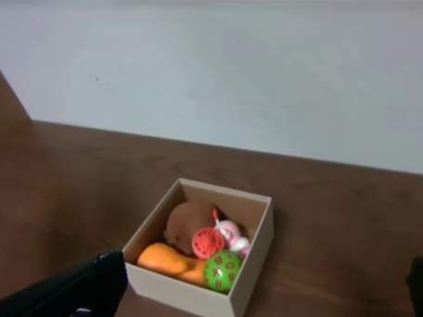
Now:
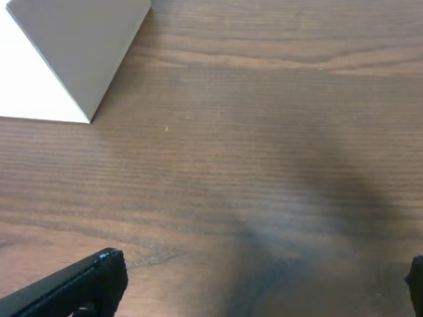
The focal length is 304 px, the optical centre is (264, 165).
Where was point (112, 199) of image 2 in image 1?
out of view
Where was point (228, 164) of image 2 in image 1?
out of view
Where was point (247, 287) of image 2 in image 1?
out of view
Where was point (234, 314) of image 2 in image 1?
out of view
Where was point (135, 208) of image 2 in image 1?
out of view
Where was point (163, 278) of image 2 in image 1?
out of view
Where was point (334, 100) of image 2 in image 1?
out of view
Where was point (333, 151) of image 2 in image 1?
out of view
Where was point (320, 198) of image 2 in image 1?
out of view
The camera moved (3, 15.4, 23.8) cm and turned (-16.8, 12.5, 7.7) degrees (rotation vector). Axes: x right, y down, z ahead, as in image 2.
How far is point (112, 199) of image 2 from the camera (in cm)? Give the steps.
Same point in image 1: out of view, so can't triangulate
Estimated depth ~ 21.7 cm
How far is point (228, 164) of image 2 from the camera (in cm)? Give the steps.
Same point in image 1: out of view, so can't triangulate
Estimated depth ~ 23.4 cm
